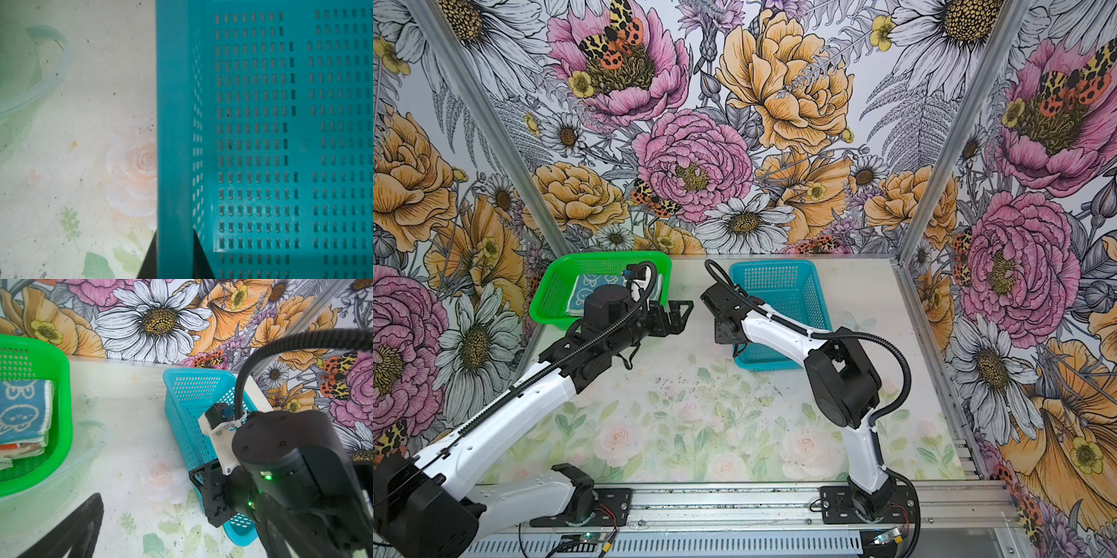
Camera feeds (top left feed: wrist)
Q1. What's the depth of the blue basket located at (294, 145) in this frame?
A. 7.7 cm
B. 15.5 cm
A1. B

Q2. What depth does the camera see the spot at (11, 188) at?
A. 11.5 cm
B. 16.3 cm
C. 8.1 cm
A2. B

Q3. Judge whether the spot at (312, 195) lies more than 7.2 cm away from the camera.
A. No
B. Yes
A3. B

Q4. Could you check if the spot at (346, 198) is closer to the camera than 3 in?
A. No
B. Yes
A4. A

